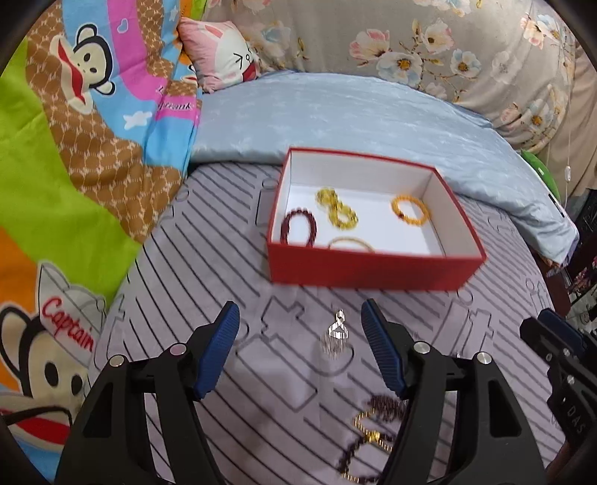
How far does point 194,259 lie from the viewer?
0.25 metres

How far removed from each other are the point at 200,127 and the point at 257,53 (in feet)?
2.42

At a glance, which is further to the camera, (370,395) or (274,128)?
(274,128)

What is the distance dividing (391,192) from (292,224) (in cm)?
17.6

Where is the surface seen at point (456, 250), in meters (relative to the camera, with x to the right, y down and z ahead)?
(0.201, 0.010, 0.244)

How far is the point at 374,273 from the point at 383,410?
0.13 metres

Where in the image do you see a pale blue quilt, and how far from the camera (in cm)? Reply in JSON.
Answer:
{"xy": [373, 123], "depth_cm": 48.1}

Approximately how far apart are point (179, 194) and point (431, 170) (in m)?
0.41

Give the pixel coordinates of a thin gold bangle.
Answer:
(350, 243)

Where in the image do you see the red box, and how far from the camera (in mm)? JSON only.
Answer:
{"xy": [373, 271], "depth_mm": 203}

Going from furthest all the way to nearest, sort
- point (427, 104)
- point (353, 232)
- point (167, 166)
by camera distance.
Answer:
point (427, 104)
point (167, 166)
point (353, 232)

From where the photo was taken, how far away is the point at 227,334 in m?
0.10

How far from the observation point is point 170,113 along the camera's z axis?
1.274ft

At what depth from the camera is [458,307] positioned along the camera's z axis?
216 millimetres

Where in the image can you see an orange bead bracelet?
(410, 211)

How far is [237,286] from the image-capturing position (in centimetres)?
22.9

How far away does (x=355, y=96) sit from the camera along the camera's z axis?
2.195ft

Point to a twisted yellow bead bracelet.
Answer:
[337, 213]

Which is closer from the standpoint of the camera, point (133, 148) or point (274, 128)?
point (133, 148)

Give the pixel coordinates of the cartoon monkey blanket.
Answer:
(85, 123)

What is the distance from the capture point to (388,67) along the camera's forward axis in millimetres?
782

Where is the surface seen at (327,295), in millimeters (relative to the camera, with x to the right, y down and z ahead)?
(29, 54, 228)

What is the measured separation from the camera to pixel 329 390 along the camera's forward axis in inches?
6.55
